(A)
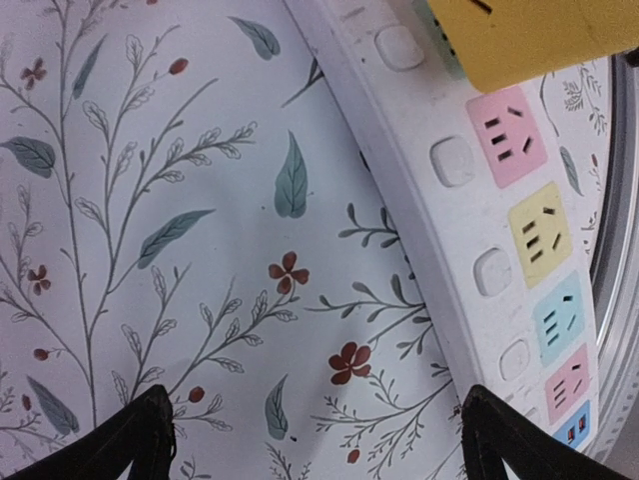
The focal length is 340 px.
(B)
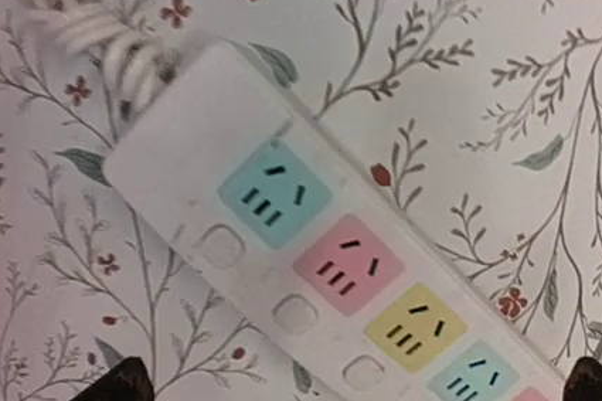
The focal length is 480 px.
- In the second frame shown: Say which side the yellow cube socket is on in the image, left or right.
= right
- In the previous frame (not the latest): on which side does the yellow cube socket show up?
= right
